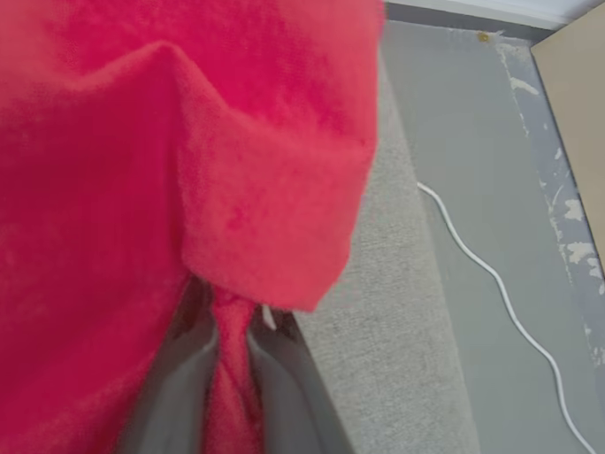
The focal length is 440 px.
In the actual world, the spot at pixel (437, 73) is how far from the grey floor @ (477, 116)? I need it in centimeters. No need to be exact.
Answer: 10
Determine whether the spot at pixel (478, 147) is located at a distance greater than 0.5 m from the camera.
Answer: yes
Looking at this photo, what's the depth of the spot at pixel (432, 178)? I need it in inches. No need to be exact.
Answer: 28
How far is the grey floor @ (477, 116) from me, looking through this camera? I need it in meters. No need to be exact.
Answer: 0.81
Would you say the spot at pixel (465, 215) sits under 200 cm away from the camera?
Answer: yes
